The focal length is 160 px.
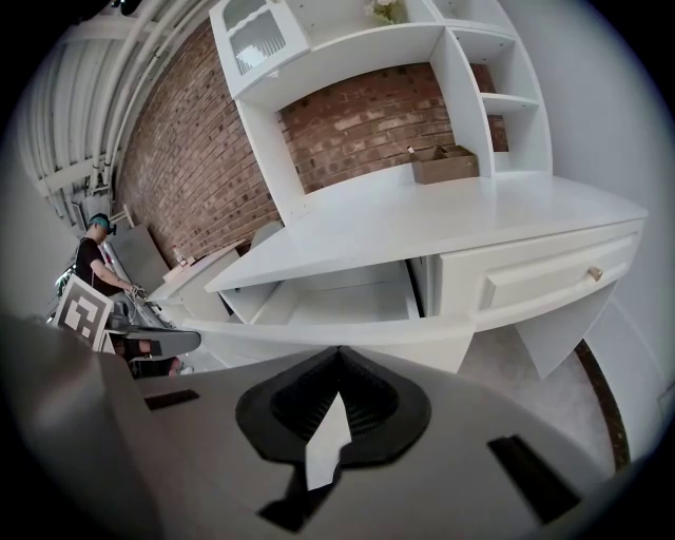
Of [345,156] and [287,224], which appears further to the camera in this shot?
[345,156]

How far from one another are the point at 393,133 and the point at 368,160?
0.553 ft

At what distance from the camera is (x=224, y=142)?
2.232 ft

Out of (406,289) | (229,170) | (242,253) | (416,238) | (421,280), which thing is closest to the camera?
(416,238)

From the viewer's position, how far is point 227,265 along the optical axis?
0.843 meters

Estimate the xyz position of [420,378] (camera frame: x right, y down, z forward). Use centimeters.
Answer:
(3.9, 5.2, 6.2)

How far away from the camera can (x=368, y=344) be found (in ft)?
0.339

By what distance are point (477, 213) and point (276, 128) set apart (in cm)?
81.5

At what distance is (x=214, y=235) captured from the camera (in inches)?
42.03

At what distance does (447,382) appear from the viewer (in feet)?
0.179

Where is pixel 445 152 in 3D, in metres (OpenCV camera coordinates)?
(0.373, -0.405, 0.421)

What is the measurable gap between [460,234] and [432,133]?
2.383ft

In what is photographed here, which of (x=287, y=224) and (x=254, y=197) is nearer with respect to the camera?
(x=287, y=224)

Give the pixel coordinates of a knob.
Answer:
(595, 274)

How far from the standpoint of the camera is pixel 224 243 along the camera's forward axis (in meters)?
1.083

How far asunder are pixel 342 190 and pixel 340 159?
161 mm

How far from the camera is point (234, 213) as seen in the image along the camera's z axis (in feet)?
3.046

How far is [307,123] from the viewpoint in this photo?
0.589m
